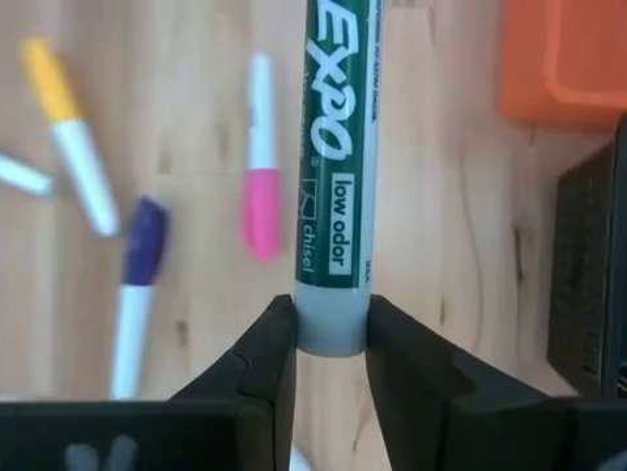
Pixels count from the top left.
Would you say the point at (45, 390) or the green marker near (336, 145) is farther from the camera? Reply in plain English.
Given the point at (45, 390) and the green marker near (336, 145), the farther one from the lens is the point at (45, 390).
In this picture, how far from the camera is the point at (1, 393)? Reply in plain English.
The point at (1, 393) sits 17.8 cm from the camera.
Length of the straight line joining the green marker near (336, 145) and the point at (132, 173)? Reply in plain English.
The distance of the green marker near (336, 145) from the point at (132, 173) is about 12.7 cm.
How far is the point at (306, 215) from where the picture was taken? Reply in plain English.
The z-distance from the camera to the point at (306, 215) is 9.4 cm.
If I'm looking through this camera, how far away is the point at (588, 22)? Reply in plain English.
The distance from the camera to the point at (588, 22) is 20.0 cm.
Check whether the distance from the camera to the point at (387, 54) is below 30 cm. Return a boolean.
true
